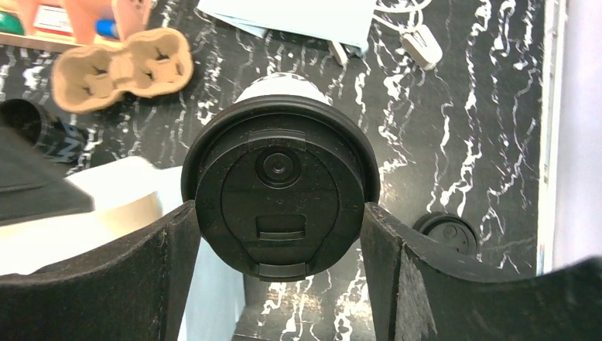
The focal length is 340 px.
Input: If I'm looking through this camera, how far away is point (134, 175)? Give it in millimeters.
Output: 247 mm
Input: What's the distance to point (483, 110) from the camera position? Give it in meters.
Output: 0.53 m
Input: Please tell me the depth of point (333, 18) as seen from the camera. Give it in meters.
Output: 0.52 m
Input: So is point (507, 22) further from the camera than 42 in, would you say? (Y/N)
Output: N
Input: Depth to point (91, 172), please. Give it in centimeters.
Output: 24 cm
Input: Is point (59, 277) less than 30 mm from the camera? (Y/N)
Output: N
